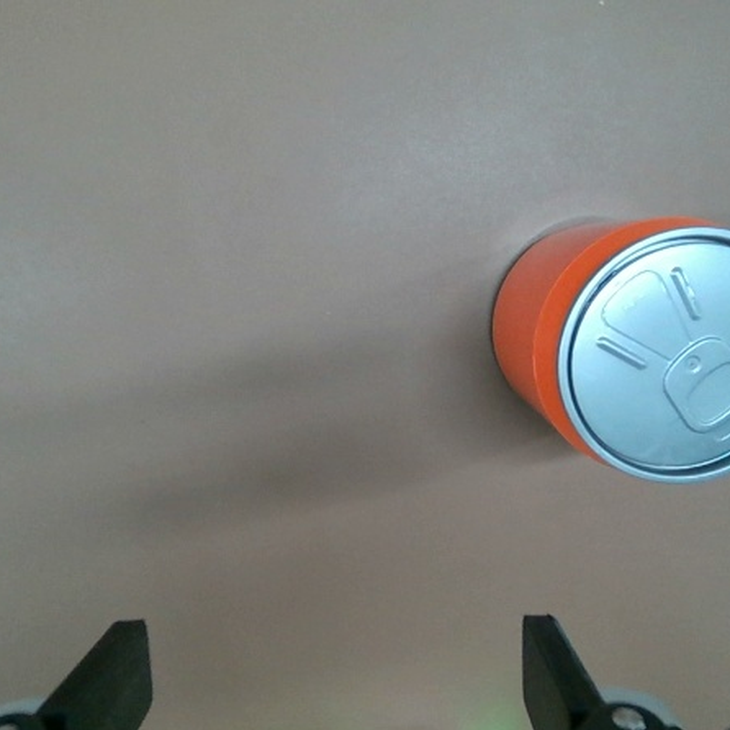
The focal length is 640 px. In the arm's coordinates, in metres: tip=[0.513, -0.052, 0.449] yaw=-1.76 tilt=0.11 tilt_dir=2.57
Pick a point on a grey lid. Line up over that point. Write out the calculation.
Grey lid: at (689, 342)
Where the gripper would land: (381, 354)
Error right in the picture ≈ 0.200 m
Error up in the picture ≈ 0.037 m
Picture right, in the arm's axes = (cos(yaw), sin(yaw)) = (cos(-1.76), sin(-1.76)) = (-0.188, -0.982)
Picture up, in the arm's axes = (-sin(yaw), cos(yaw)) = (0.982, -0.188)
Move = error right · picture right + error up · picture up = 0.200 · (-0.188, -0.982) + 0.037 · (0.982, -0.188) = (-0.001, -0.203) m
Target = tip + move = (0.513, -0.052) + (-0.001, -0.203) = (0.512, -0.255) m
Length of the move = √((-0.001)² + (-0.203)²) = 0.203 m
Lined up already (within 0.02 m)? 0.203 ≥ 0.02, so no
